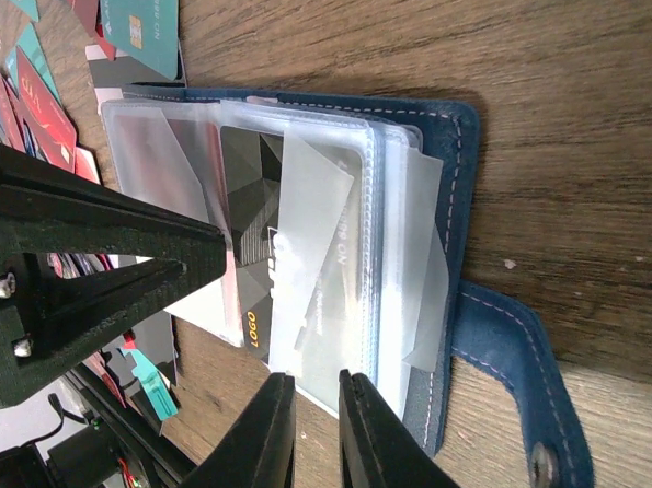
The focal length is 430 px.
Which direction, right or left, takes the gripper closer to the red card at (45, 117)?
A: left B: right
A
Camera-relative depth: does the teal card at (138, 9) move closer or farther to get to the red card at (45, 117)?
A: closer B: farther
B
Which sideways move, left or right, lines the gripper up with the teal card at (138, 9)?
A: right B: left
B
